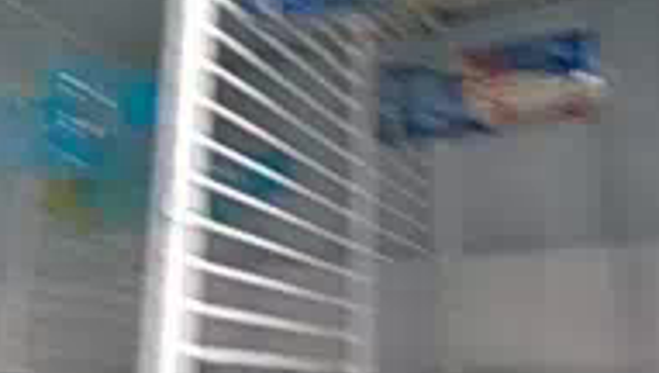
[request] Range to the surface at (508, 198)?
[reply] approximately 59.2 centimetres
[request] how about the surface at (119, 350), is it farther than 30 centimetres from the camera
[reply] yes
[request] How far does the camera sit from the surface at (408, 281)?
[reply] approximately 59.5 centimetres
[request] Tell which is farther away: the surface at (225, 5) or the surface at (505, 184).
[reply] the surface at (505, 184)
